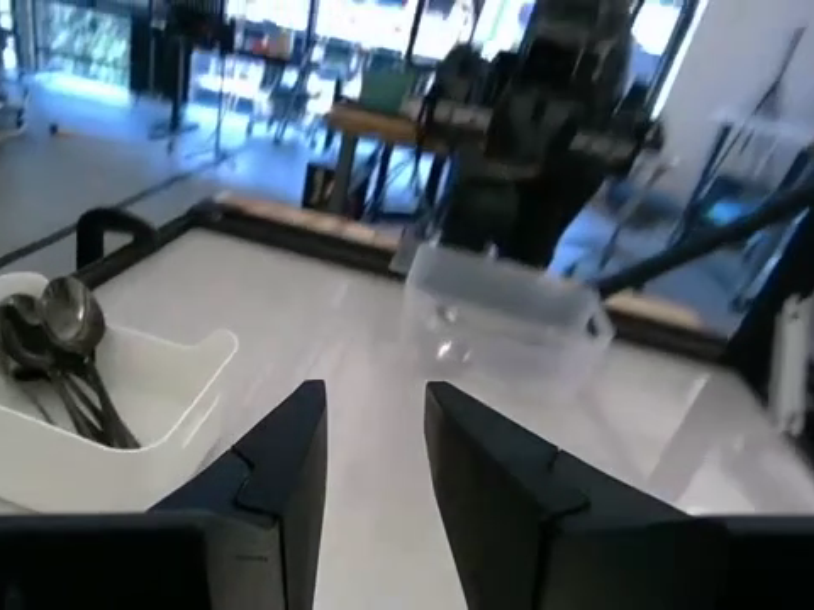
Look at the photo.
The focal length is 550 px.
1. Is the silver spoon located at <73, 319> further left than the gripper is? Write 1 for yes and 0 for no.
1
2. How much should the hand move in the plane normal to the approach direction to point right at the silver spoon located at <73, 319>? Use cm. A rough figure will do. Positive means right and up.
[-20, -9]
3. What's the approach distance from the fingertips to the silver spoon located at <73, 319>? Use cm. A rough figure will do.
28
